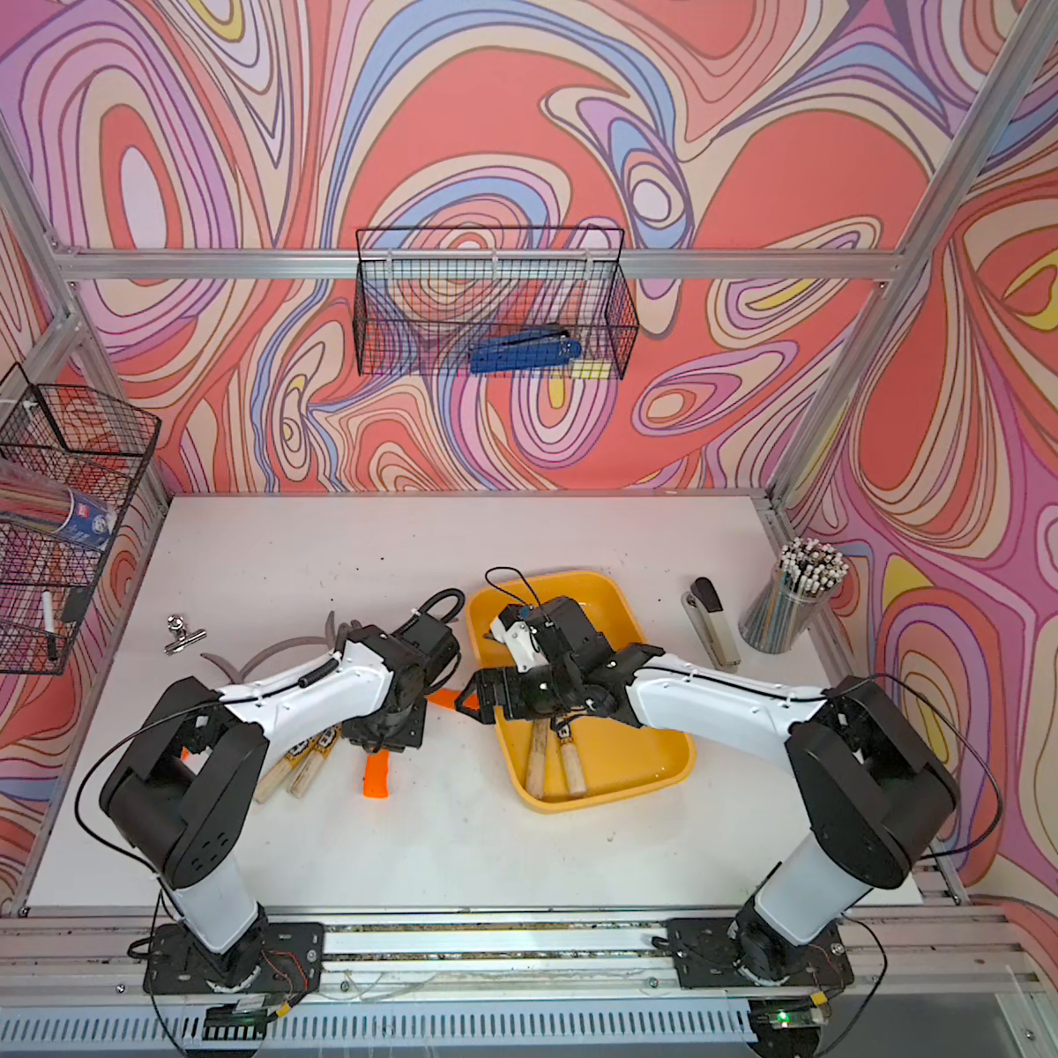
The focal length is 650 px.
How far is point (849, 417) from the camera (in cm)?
106.6
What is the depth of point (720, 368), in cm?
107.4
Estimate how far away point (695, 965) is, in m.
0.738
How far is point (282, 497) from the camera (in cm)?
128.1
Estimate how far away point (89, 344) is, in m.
0.979
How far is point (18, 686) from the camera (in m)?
0.856
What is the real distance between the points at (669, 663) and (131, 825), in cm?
48.8
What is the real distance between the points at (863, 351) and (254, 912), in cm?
114.1
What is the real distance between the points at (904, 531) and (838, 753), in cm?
62.7
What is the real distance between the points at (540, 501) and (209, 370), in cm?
64.2
